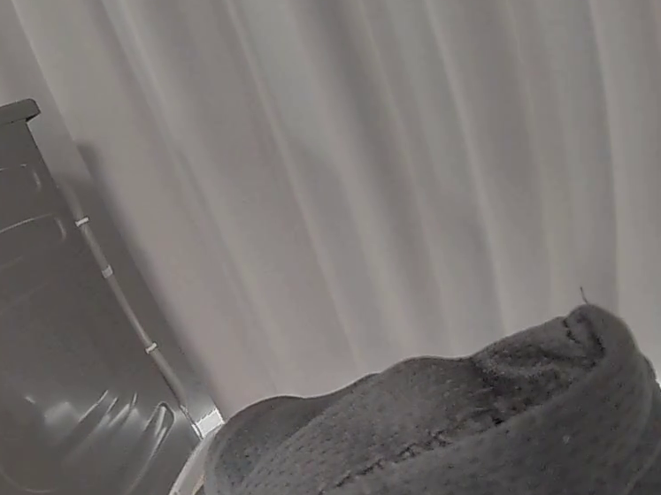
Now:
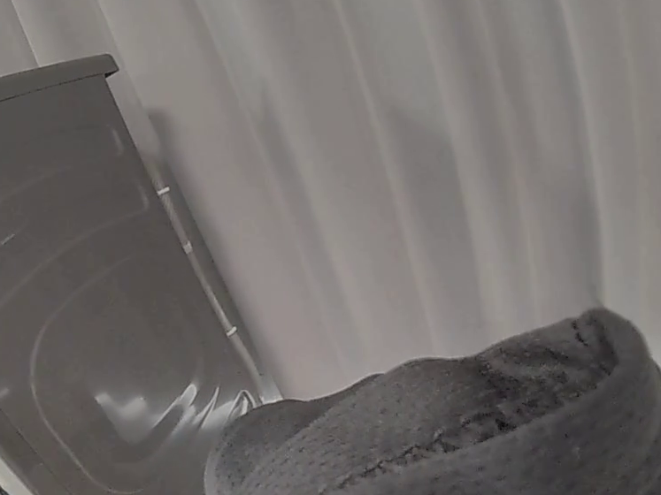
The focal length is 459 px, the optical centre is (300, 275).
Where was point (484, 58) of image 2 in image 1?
[373, 92]
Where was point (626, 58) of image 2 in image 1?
[514, 87]
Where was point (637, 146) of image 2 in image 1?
[531, 173]
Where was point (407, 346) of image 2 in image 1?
[327, 360]
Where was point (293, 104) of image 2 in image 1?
[200, 139]
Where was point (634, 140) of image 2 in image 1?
[527, 167]
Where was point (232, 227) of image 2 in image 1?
[158, 249]
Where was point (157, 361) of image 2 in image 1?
[72, 375]
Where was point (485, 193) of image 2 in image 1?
[378, 220]
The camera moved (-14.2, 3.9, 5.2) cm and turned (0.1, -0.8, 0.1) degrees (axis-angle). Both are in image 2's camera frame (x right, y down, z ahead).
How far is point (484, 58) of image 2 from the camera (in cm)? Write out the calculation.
In image 1: (373, 92)
Lens distortion: too large to triangulate
Depth ~ 57.8 cm
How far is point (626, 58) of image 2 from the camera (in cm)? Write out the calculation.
In image 1: (514, 87)
Lens distortion: too large to triangulate
Depth ~ 50.4 cm
